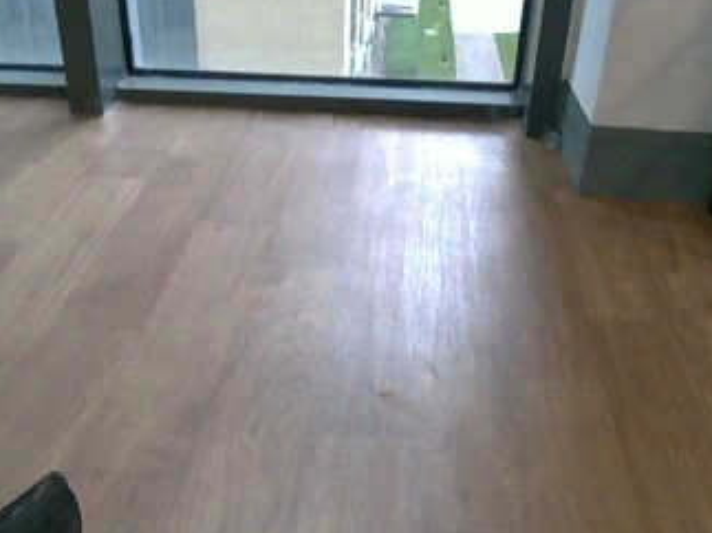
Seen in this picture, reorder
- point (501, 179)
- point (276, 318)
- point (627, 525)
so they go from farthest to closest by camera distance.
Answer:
1. point (501, 179)
2. point (276, 318)
3. point (627, 525)

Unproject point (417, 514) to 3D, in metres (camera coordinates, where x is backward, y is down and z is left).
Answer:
(-0.773, 0.221, -0.055)

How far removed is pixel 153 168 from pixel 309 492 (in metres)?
0.798

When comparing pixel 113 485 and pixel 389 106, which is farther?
pixel 389 106

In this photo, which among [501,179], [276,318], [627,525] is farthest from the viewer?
[501,179]

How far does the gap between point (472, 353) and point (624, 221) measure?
43.4 cm

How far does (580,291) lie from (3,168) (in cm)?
93.4

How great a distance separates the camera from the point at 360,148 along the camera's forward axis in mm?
1536

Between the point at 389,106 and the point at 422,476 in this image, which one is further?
the point at 389,106

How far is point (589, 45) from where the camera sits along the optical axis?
4.458 feet

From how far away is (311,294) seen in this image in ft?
3.620

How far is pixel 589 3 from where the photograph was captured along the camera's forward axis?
1.360m

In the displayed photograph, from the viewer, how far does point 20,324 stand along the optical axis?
102.9 cm

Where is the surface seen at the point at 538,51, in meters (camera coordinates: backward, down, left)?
(-1.514, -0.362, -0.310)

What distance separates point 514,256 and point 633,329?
210mm

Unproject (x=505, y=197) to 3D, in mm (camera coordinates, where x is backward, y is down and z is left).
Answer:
(-1367, -106, -231)

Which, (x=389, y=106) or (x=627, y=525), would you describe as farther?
(x=389, y=106)

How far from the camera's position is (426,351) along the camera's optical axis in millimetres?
994

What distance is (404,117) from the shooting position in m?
1.672

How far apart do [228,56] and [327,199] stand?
53.7 cm

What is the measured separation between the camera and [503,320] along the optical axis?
1053 millimetres

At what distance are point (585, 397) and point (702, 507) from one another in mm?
176

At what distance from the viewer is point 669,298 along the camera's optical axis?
1.104 metres
